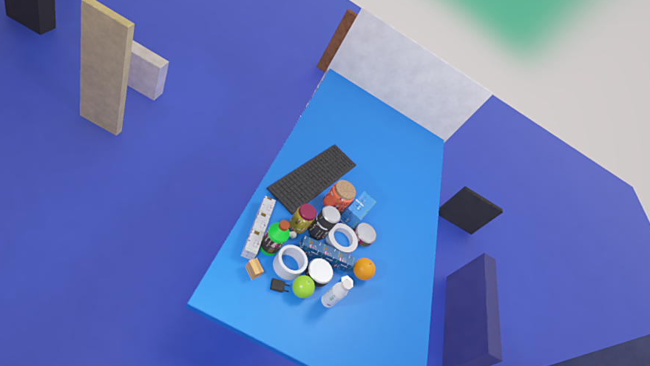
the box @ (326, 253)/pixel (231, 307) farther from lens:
the box @ (326, 253)
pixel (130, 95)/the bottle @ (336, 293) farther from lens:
pixel (130, 95)
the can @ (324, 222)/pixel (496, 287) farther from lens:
pixel (496, 287)
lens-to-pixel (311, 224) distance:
1.29 meters
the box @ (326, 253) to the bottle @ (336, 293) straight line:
0.15 meters
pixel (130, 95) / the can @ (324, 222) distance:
1.90 meters
